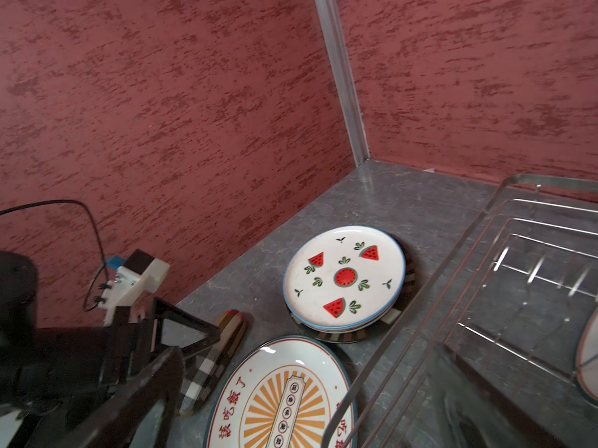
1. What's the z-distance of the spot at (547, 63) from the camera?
Roughly 35.8 centimetres.
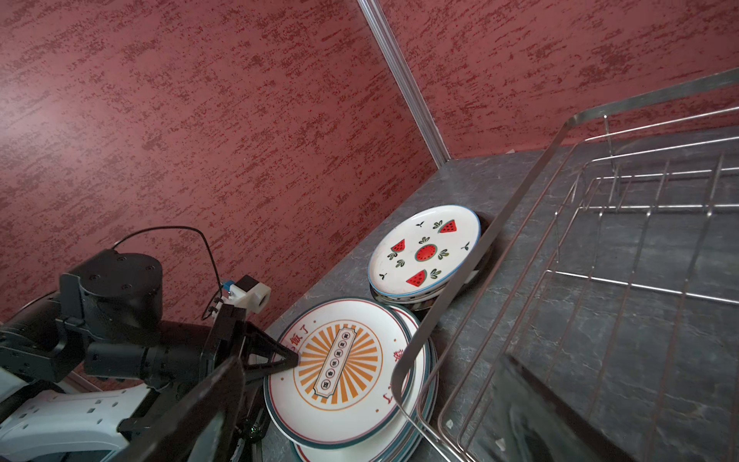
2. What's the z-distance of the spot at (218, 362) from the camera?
Roughly 28.1 centimetres.
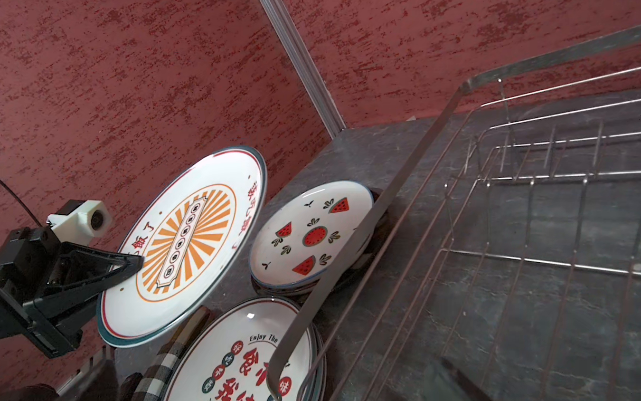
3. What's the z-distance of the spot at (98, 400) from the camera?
Roughly 7.6 centimetres.
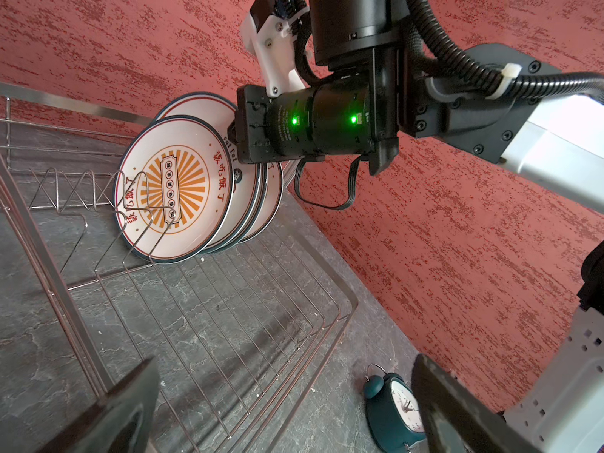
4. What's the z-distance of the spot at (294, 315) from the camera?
Roughly 45.2 centimetres.
